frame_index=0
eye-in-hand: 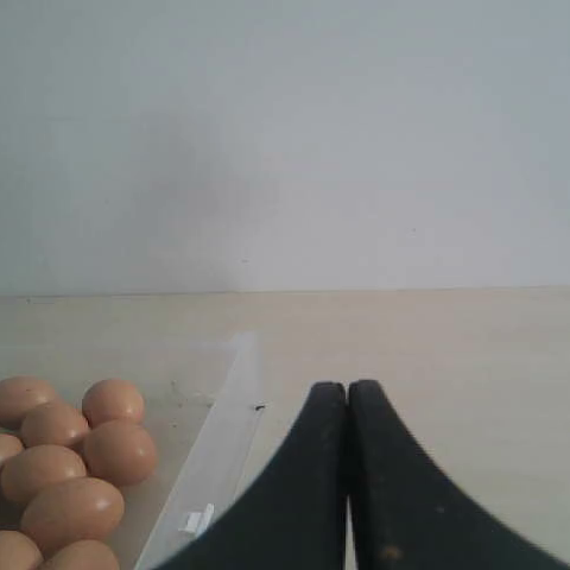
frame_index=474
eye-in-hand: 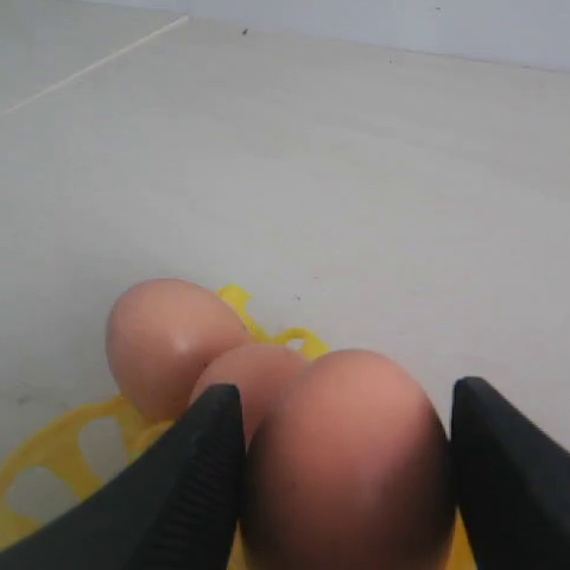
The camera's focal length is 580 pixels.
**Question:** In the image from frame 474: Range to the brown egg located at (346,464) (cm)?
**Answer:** Along the camera's viewing axis, the brown egg located at (346,464) is 9.7 cm out.

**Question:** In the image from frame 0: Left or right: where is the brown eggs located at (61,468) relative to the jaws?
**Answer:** For alignment with the brown eggs located at (61,468), the direction of travel is left.

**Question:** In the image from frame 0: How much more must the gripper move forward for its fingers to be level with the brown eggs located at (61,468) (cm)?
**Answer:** The gripper's remaining advance to be level with the brown eggs located at (61,468) is 21.7 cm.

